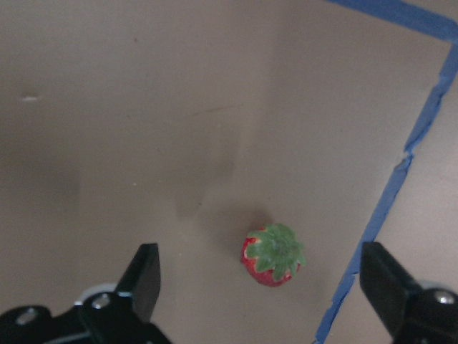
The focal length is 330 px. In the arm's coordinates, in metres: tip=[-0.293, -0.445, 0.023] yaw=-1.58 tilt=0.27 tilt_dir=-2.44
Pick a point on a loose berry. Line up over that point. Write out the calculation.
Loose berry: at (273, 255)
Where the gripper would land: (255, 242)
Error right in the picture ~ 0.008 m
Error up in the picture ~ -0.006 m
Picture right, in the arm's axes = (cos(yaw), sin(yaw)) = (cos(-1.58), sin(-1.58)) = (-0.009, -1.000)
Picture up, in the arm's axes = (-sin(yaw), cos(yaw)) = (1.000, -0.009)
Move = error right * picture right + error up * picture up = 0.008 * (-0.009, -1.000) + (-0.006) * (1.000, -0.009) = (-0.006, -0.008) m
Goal = tip + move = (-0.293, -0.445) + (-0.006, -0.008) = (-0.299, -0.453) m
Length of the move = sqrt((-0.006)**2 + (-0.008)**2) = 0.010 m
Already lined up (within 0.02 m)? 0.010 < 0.02, so yes
